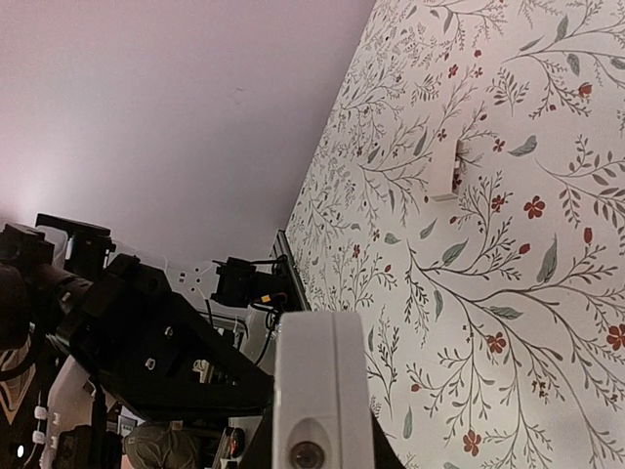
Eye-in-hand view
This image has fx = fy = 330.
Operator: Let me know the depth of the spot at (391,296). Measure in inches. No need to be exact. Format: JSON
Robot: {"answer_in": 13}
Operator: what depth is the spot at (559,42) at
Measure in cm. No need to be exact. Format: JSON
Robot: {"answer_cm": 18}
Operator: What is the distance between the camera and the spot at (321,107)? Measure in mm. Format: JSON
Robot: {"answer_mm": 727}
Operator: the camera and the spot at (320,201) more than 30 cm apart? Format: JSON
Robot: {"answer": true}
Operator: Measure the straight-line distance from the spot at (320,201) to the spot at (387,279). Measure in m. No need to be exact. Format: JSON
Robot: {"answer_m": 0.29}
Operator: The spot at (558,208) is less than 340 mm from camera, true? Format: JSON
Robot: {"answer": true}
